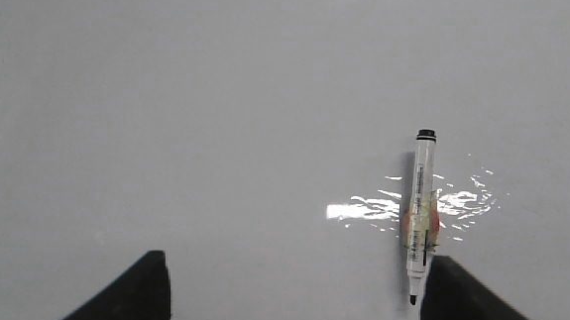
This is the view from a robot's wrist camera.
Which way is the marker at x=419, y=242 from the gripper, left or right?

Right

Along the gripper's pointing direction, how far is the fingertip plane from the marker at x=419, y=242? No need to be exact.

Approximately 23 cm

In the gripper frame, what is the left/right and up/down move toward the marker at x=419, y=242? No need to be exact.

10 cm to the right / 13 cm down

